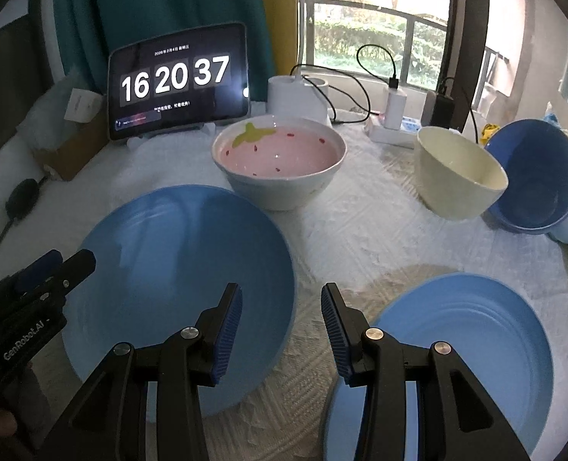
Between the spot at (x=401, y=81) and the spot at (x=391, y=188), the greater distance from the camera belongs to the spot at (x=401, y=81).
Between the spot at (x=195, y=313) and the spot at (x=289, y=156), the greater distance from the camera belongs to the spot at (x=289, y=156).
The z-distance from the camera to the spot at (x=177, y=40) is 26 centimetres.
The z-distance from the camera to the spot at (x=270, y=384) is 12 centimetres.
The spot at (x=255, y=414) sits 11 centimetres from the camera.
